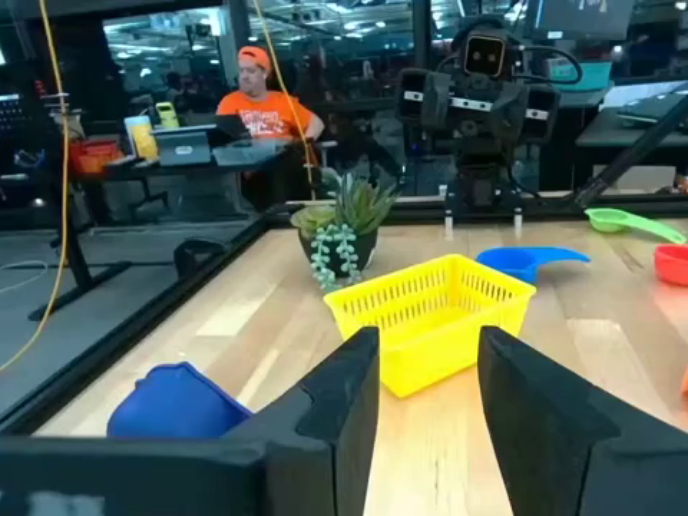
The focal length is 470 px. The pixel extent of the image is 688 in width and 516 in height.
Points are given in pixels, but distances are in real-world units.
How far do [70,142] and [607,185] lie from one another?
2.343 m

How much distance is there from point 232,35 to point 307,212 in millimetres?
3382

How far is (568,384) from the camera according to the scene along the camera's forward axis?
71 millimetres

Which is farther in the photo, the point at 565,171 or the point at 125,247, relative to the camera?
the point at 125,247

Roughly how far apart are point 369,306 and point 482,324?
0.112 m

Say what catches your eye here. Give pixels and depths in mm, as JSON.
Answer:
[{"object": "basket", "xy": [432, 310], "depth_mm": 465}]

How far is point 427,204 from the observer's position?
0.789 m

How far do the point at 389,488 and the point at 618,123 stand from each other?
1128mm

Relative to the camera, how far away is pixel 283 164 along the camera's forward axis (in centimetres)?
229.5

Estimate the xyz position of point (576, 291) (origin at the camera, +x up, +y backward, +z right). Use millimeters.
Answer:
(-37, -484, 254)

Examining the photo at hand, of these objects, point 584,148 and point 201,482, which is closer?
point 201,482

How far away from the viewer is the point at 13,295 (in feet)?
9.428

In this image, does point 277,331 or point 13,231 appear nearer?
point 277,331

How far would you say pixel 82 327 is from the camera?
2379mm

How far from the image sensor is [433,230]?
2.393 ft

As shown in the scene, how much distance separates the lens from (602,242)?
0.604 meters

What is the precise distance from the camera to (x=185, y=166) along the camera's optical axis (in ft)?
6.667

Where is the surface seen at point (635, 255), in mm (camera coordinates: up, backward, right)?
(3, -552, 368)
